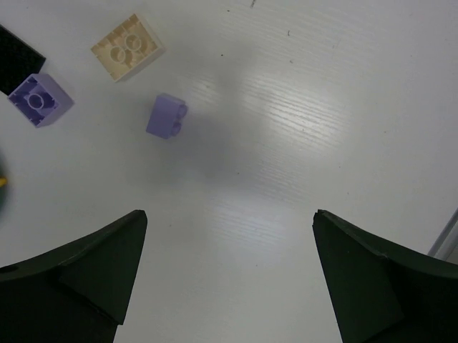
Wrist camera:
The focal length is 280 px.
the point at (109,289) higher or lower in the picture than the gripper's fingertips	Lower
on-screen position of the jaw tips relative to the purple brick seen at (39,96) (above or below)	Below
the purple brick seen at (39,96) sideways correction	Left: 15.7cm
